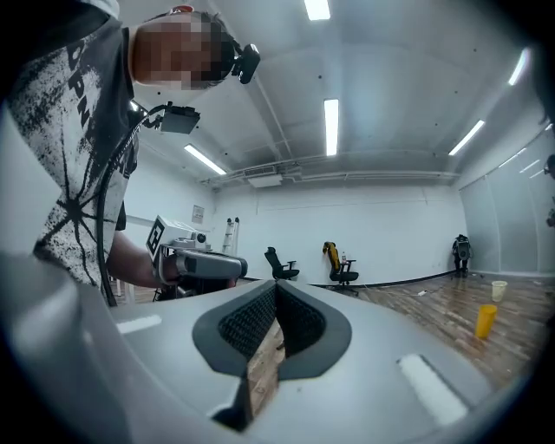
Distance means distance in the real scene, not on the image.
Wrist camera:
the spot at pixel x=199, y=125 → the spot at pixel x=395, y=200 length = 5.29 metres
range to the spot at pixel x=395, y=200 = 2.91 metres
range to the spot at pixel x=378, y=233 = 2.94 metres
the spot at pixel x=244, y=217 depth from viewpoint = 4.28 metres
